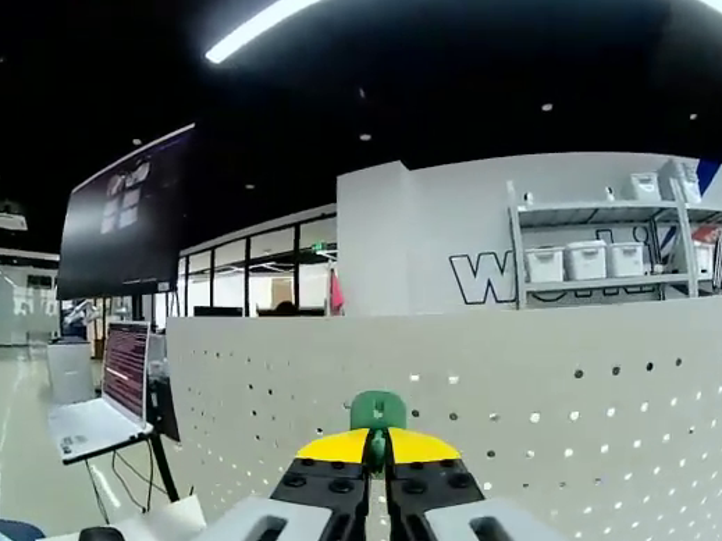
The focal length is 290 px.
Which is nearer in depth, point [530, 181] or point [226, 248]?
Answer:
Point [530, 181].
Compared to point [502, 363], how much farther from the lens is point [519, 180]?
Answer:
2.25 meters.
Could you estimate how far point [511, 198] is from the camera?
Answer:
1.86 meters.
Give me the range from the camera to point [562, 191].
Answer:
2.19 meters.
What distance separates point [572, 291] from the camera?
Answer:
2.05 meters.
